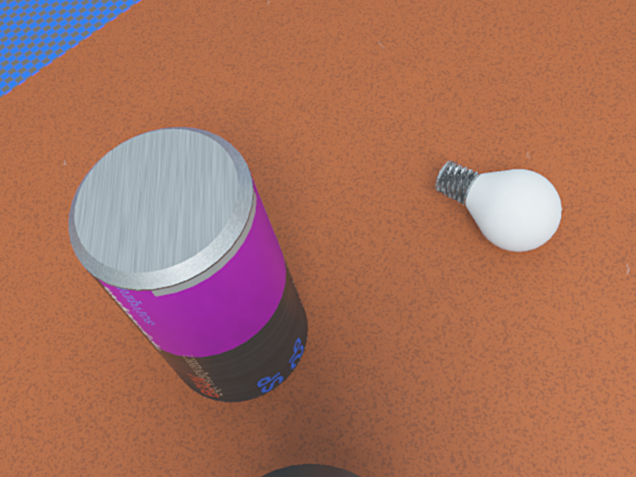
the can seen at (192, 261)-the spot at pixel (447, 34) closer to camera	The can seen at (192, 261).
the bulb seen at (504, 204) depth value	34 cm.
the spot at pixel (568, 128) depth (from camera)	40 cm.
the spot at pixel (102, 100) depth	46 cm.
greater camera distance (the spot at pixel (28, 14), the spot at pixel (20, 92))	The spot at pixel (28, 14).
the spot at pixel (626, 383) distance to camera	33 cm.
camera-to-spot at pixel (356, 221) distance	39 cm.
